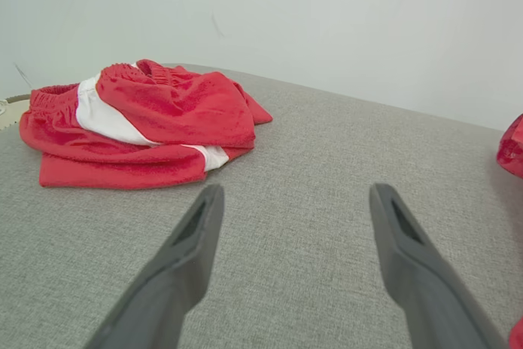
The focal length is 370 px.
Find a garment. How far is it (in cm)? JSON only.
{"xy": [136, 129], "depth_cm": 25.9}
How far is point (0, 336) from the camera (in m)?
0.173
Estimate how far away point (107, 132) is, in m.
0.258
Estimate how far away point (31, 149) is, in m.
0.288
